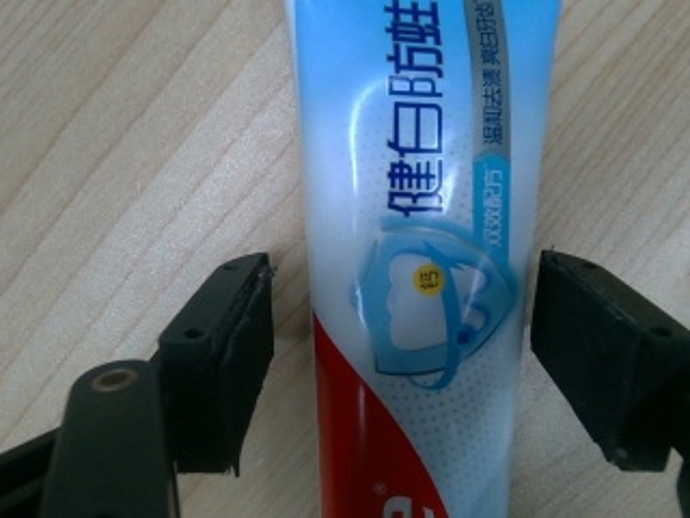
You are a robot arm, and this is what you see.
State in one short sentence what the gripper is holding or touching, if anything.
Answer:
The gripper isn't visibly holding or touching anything, as there are gaps between its fingers and the tube.
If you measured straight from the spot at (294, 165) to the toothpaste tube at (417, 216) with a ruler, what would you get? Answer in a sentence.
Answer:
It comes to 1.4 in.
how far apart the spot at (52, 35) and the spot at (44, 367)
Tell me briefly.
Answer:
Around 3.0 in, point to point.
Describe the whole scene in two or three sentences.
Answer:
A tube with blue, white and red packaging and Chinese lettering lies on a light wood-grain surface. It is printed with a tooth and a shield-like emblem. Two black gripper fingers are positioned on either side of it.
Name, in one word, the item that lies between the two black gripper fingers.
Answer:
Tube
